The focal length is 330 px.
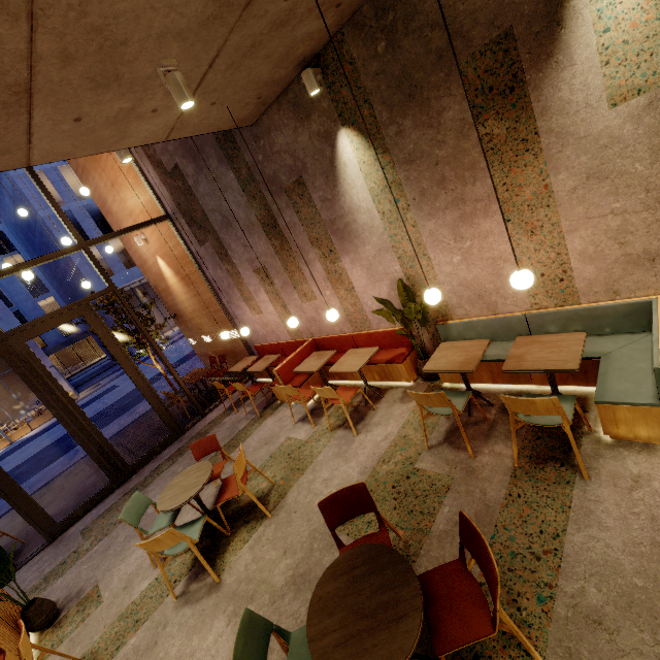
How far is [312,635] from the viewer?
1.99 metres

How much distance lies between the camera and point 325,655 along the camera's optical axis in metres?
1.87

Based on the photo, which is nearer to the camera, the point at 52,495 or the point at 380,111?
the point at 380,111

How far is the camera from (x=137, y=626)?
3.59 meters

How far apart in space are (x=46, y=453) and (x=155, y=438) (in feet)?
31.5

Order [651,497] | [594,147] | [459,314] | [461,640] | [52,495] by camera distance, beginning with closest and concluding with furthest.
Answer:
1. [461,640]
2. [651,497]
3. [594,147]
4. [459,314]
5. [52,495]

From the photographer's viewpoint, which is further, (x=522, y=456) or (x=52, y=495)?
(x=52, y=495)

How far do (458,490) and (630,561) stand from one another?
1293 mm

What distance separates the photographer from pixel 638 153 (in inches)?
111

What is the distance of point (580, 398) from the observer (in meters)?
3.59

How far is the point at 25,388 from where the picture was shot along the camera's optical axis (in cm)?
2931

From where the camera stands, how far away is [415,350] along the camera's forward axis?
546cm

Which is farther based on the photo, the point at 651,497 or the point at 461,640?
the point at 651,497

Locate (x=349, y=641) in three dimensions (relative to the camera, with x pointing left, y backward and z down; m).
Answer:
(-0.11, -1.88, 1.78)

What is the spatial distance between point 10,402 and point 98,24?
3812cm

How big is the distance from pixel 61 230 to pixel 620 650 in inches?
1350

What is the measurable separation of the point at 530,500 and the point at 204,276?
806 centimetres

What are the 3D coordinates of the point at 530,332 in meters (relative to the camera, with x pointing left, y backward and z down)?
(-2.52, -4.14, 0.03)

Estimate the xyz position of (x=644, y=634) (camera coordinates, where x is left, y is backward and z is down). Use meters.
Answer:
(-1.83, -1.93, 1.78)

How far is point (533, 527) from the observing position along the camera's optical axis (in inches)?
106

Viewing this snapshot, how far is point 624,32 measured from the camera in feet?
8.34

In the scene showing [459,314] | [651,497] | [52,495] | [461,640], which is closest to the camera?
[461,640]

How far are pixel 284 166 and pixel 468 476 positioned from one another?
16.2 ft
